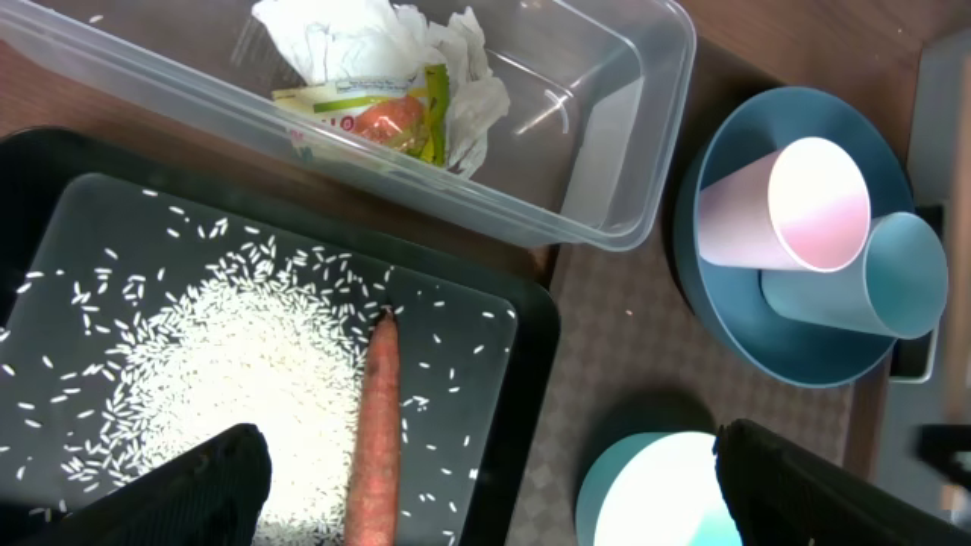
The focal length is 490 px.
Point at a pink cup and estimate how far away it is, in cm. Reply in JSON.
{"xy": [760, 210], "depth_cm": 27.0}
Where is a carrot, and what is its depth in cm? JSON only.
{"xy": [369, 522], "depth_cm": 24.9}
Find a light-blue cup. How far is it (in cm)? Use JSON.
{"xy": [891, 294], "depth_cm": 31.2}
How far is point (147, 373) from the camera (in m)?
0.244
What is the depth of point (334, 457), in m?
0.267
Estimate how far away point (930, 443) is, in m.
0.216
